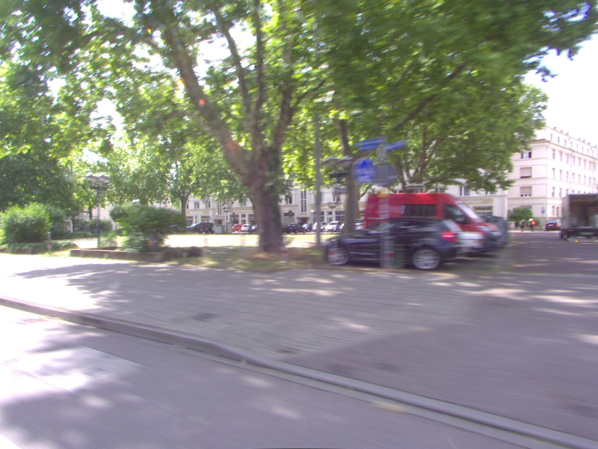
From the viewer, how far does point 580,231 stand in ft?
92.7

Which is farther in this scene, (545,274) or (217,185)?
(217,185)

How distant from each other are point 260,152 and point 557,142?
6745 centimetres

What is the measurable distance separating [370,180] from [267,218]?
5.69 metres

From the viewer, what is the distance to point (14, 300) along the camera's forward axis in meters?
7.53

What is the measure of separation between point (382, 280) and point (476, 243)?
4736 millimetres

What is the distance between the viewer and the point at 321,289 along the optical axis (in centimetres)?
771

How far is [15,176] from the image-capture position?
139ft

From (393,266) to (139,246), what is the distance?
8.83 meters

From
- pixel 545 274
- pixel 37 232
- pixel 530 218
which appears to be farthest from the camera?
pixel 530 218

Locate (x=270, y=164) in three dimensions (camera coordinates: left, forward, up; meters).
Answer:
(1.09, 13.94, 2.17)

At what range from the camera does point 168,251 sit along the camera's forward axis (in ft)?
43.7

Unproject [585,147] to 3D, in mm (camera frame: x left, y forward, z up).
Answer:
(-56782, 73189, 14710)

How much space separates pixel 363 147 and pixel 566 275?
5.81 meters

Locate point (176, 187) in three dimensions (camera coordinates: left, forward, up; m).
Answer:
(18.17, 54.51, 5.24)

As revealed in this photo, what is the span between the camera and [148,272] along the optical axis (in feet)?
34.5

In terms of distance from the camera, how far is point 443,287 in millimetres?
7549

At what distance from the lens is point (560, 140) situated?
2508 inches

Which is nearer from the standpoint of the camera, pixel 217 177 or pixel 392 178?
pixel 392 178

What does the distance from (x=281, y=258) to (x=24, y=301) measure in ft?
24.8

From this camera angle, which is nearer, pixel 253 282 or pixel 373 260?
pixel 253 282

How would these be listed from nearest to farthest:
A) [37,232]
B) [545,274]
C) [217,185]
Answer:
[545,274]
[37,232]
[217,185]

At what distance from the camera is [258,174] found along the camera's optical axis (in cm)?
1374
